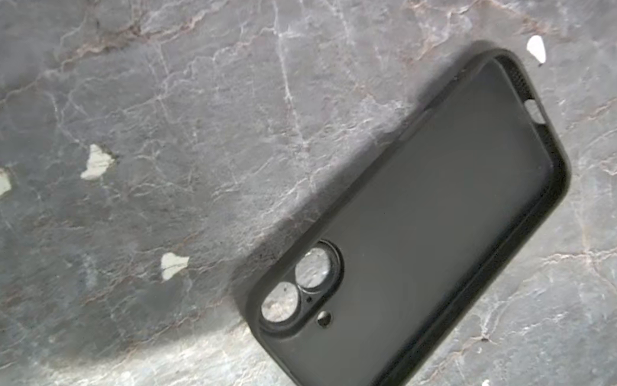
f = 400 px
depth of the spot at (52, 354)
0.121 m
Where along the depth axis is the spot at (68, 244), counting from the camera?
0.120 m
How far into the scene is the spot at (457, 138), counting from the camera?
0.177 m
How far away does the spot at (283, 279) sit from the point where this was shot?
0.151 m
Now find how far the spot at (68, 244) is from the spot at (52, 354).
0.035 m
